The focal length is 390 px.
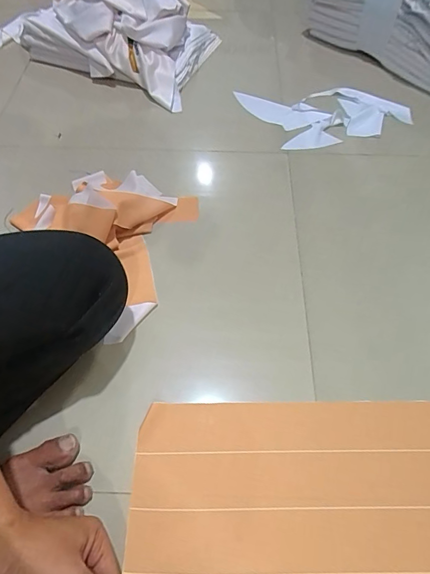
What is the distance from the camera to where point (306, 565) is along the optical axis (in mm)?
408

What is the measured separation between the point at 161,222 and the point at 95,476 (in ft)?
1.309

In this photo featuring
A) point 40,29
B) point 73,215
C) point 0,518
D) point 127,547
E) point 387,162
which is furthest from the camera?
point 40,29

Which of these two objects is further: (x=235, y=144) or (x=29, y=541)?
(x=235, y=144)

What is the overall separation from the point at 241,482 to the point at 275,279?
1.008 feet

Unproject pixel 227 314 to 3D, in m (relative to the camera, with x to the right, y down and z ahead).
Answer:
(0.020, 0.044, 0.609)

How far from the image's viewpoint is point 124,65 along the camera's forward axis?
0.847 m

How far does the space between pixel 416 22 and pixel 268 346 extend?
0.768 m

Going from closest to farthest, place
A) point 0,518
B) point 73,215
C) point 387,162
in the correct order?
point 0,518 → point 73,215 → point 387,162

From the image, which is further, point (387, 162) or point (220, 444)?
point (387, 162)

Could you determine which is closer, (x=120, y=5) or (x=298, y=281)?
(x=298, y=281)

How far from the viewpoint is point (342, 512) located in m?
0.435

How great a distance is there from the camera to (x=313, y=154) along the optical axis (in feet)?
2.512

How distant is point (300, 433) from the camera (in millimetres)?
478

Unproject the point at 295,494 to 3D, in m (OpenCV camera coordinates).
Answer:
(0.093, 0.238, 0.446)

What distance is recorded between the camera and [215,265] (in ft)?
2.147

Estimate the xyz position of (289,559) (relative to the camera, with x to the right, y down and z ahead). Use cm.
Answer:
(7.9, 28.8, 41.1)

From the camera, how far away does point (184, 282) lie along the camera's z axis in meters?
0.633

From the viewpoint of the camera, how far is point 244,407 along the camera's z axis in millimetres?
494

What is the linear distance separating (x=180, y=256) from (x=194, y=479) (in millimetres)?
346

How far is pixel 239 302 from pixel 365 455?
0.274 meters

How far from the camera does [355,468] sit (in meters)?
0.458

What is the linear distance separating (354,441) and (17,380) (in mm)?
399
